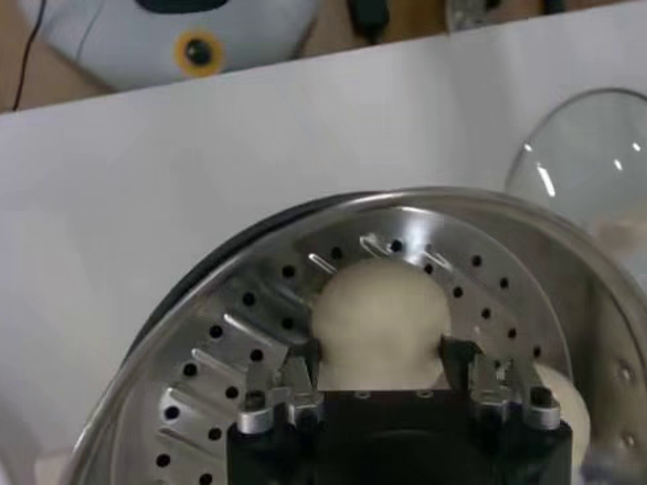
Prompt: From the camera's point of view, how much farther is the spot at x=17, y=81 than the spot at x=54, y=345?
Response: That's about 602 millimeters.

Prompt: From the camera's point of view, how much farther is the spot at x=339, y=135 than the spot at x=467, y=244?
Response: That's about 139 millimeters.

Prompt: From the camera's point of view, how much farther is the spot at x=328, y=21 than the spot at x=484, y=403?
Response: That's about 891 millimeters.

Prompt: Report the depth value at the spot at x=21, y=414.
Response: Estimated at 346 millimeters.

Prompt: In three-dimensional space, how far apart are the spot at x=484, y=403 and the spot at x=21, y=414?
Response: About 352 millimeters apart.

